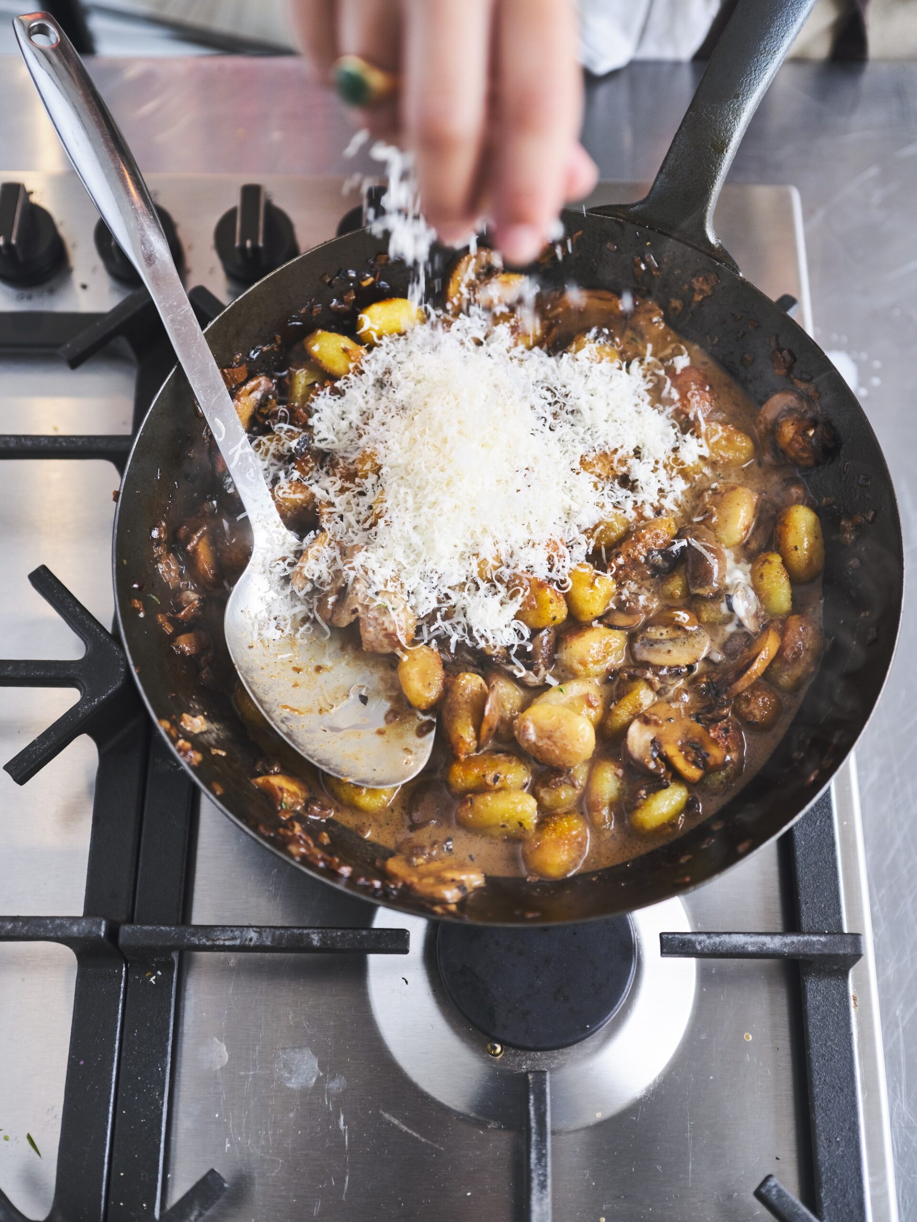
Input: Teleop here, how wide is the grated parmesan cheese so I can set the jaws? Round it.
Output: 13 centimeters.
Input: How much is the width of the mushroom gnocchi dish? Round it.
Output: 24 centimeters.
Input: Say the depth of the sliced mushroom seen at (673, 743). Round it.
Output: 48 centimeters.
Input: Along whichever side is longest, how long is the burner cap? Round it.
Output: 7 centimeters.
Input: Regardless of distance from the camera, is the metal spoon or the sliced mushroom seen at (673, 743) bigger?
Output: The metal spoon.
